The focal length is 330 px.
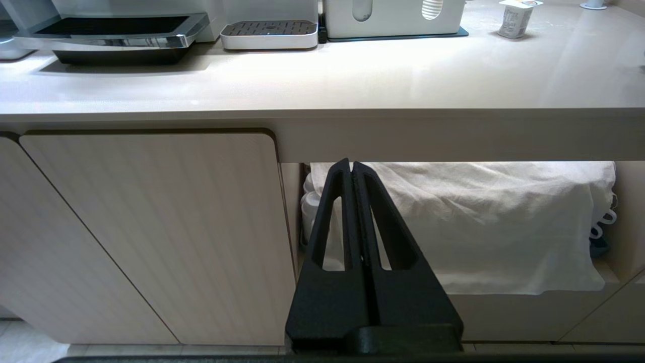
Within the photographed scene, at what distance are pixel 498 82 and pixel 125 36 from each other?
2.041 ft

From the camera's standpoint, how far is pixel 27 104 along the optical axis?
50.1cm

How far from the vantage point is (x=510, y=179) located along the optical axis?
2.621 feet

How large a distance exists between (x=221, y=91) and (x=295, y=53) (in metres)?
0.18

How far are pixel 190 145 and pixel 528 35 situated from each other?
2.328ft

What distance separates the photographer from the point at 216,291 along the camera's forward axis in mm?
821

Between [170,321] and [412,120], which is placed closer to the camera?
[412,120]

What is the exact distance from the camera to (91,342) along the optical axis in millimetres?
1100

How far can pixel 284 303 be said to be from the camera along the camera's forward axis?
857 millimetres

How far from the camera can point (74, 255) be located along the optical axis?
73.2cm

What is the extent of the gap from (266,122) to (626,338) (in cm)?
130.8

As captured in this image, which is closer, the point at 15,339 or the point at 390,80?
the point at 390,80

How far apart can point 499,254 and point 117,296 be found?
3.266 ft

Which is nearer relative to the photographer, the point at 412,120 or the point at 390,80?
the point at 412,120

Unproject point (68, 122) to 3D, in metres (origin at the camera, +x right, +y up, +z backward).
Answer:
(-0.388, 0.094, -0.492)

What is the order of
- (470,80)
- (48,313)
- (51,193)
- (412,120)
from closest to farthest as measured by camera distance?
(412,120)
(470,80)
(51,193)
(48,313)

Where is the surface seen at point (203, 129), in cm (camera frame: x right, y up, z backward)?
(-18.3, 8.5, -49.9)

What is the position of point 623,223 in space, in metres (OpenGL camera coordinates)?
(0.734, -0.094, -0.795)

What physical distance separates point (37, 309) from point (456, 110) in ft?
3.98

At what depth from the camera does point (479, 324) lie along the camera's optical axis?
0.97m

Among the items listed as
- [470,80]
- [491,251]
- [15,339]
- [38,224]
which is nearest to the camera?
[470,80]

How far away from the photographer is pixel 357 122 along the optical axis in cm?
48.8

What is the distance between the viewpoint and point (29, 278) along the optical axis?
0.81 metres
